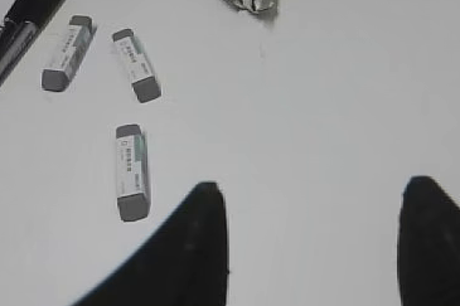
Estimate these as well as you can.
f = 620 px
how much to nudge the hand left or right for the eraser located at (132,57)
0.118 metres left, more or less.
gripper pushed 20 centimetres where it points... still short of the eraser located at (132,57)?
yes
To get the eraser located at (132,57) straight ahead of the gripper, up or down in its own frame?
You'd move down.
